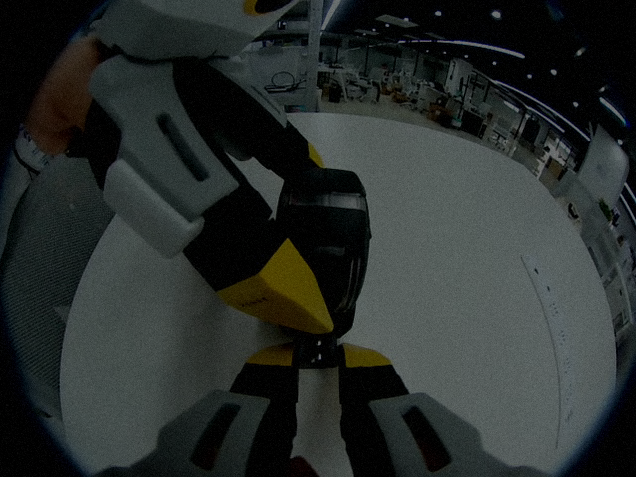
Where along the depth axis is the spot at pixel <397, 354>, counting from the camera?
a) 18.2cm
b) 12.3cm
b)
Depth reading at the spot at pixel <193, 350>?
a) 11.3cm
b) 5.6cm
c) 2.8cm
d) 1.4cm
a)
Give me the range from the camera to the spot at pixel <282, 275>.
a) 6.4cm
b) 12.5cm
a)
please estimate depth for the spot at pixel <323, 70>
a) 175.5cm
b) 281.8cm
b)
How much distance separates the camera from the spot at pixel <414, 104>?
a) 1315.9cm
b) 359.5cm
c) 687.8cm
b)
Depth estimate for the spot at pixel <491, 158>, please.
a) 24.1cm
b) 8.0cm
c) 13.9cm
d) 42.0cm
d)
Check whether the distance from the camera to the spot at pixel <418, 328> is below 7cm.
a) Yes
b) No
b)
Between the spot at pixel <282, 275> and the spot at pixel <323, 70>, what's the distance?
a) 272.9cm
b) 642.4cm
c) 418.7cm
c)
